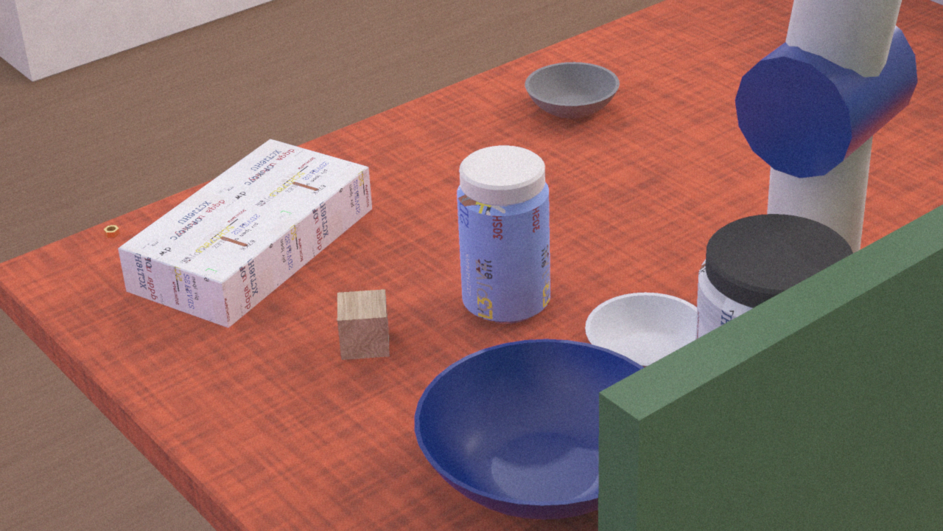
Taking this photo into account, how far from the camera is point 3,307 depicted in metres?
1.169

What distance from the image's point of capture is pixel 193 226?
113.4cm

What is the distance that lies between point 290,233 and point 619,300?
0.779 feet

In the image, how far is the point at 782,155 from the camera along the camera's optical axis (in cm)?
97.0

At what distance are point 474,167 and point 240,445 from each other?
0.764 feet

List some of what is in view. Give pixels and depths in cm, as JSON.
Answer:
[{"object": "bowl", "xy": [521, 425], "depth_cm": 99.0}, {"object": "block", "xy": [362, 324], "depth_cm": 104.6}]

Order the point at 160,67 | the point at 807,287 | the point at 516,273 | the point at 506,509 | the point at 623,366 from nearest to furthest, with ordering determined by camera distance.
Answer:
the point at 807,287 < the point at 506,509 < the point at 623,366 < the point at 516,273 < the point at 160,67

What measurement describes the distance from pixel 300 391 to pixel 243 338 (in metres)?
0.073

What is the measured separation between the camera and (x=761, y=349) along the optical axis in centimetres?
56.7

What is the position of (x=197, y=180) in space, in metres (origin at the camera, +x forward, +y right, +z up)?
(2.536, -0.432, 0.134)

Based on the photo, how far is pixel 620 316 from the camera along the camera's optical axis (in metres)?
1.071

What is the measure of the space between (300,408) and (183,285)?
141mm

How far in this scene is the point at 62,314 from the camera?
1.116 m

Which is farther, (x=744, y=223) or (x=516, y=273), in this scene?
(x=516, y=273)

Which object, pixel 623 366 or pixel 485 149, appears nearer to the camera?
pixel 623 366

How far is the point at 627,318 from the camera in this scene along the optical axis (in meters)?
1.072

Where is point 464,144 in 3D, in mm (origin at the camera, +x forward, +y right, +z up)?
(1294, -6, 97)

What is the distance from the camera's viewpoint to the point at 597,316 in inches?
41.73
